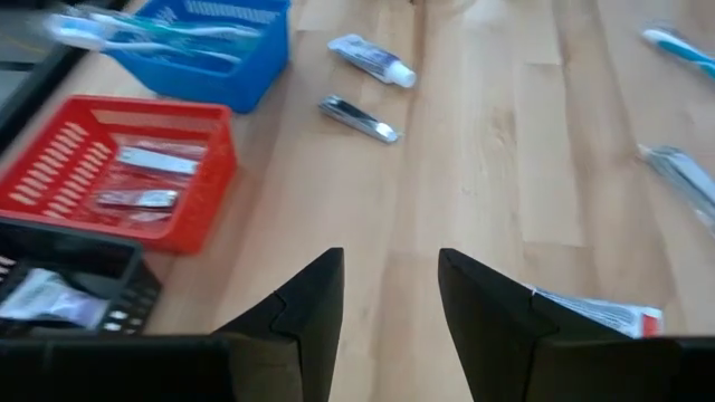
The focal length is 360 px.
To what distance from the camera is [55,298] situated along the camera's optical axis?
0.791ft

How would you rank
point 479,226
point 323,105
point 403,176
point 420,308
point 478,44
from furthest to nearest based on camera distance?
point 478,44 > point 323,105 > point 403,176 > point 479,226 > point 420,308

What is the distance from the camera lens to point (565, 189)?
27.1cm

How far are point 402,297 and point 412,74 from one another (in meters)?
0.201

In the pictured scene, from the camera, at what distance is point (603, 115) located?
11.97 inches

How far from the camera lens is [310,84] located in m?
0.358

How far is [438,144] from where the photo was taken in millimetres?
305

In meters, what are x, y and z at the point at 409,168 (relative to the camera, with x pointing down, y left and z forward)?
(-0.030, -0.040, 0.295)

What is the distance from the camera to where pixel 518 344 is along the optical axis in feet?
0.204

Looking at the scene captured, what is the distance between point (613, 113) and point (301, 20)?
333 mm

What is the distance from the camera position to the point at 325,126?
327mm

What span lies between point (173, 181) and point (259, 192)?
0.076 m

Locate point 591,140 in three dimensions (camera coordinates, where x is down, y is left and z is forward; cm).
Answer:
(-5.2, -18.8, 29.2)

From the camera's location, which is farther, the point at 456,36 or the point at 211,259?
the point at 456,36

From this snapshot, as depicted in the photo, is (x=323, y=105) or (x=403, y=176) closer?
(x=403, y=176)

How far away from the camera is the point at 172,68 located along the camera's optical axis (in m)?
0.309

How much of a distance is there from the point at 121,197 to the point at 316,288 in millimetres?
291
